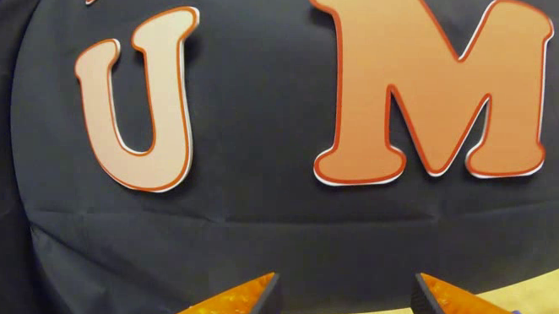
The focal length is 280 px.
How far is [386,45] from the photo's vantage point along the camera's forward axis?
0.308 m

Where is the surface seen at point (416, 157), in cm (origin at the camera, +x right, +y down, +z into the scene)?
(19.6, -0.1, 35.1)

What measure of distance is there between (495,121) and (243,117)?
373 mm

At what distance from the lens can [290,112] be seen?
370 mm

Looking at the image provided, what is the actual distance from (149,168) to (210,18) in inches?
11.64

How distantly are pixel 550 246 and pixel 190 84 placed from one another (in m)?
0.849

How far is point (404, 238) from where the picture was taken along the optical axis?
0.403 metres

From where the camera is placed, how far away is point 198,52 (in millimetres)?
371

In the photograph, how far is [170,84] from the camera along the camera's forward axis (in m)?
0.394

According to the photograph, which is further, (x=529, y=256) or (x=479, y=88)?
(x=529, y=256)

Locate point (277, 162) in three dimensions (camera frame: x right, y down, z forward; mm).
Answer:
(-3, 9, 395)

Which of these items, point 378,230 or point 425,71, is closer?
point 425,71

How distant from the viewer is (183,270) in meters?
0.510

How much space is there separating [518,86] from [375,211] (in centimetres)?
32.7

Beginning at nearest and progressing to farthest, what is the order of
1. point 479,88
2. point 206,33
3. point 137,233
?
1. point 479,88
2. point 206,33
3. point 137,233

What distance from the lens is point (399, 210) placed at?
0.385 metres

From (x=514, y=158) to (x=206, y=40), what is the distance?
52.7 cm

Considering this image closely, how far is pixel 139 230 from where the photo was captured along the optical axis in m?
0.490

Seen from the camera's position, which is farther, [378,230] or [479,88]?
[378,230]

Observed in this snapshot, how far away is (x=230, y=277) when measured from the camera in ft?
1.624

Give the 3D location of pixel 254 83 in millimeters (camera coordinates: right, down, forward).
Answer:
(-38, -116, 368)

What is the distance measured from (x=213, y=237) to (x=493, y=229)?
523 mm

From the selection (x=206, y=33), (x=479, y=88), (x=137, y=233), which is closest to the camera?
(x=479, y=88)
